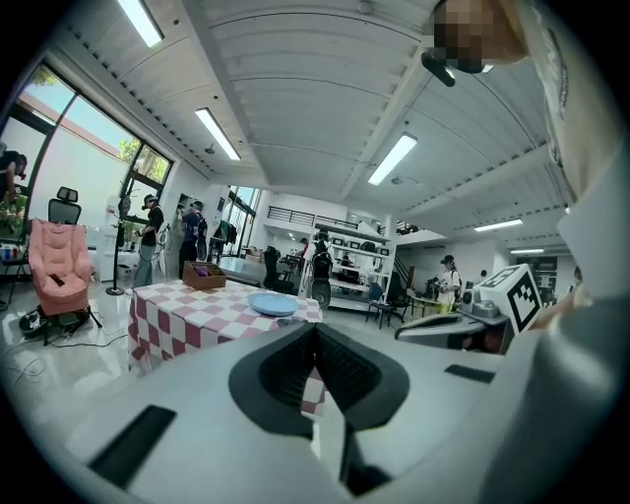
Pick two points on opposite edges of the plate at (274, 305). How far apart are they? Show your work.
Real span ~ 23.4 cm
Edge pixels: (249, 302), (297, 308)
Span in the image = sqrt((297 - 249)**2 + (308 - 302)**2) = 48 px
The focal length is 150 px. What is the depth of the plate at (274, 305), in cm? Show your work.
Distance = focal length * real span / span in the image = 150 * 23.4 / 48 = 73.1 cm
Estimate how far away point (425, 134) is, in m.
1.365
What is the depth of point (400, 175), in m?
2.430
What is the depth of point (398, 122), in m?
1.358
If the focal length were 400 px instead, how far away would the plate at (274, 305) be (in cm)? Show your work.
Distance = focal length * real span / span in the image = 400 * 23.4 / 48 = 195.0 cm
